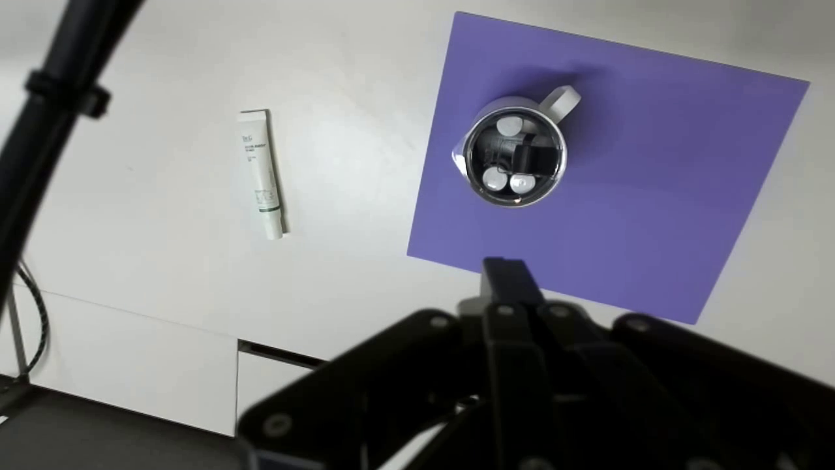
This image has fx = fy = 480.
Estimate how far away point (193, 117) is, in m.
0.53
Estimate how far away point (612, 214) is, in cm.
49.9
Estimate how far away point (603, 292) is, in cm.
53.1
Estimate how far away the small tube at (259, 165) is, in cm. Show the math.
True size ≈ 14.1 cm
Edge pixels: (251, 111), (270, 238)
Size in pixels = √((270 − 251)² + (238 − 111)²) = 128 px
Distance from the camera = focal length × true size / size in pixels = 480 × 14.1 / 128 = 52.9 cm
